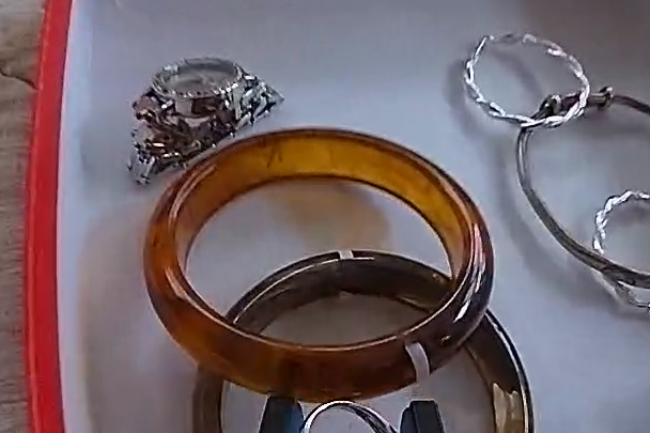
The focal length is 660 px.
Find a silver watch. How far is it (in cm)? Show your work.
Pixel: (197, 116)
Edges: (131, 141), (248, 72)
Size in the image = √((248 - 131)² + (141 - 72)²) = 136 px
Actual size ≈ 3.4 cm
Depth = focal length · actual size / size in the image = 660 · 3.4 / 136 = 16.5 cm
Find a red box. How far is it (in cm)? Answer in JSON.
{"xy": [46, 205], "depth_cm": 12.1}
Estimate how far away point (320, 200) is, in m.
0.166
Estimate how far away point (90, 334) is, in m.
0.138
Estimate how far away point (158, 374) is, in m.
0.137
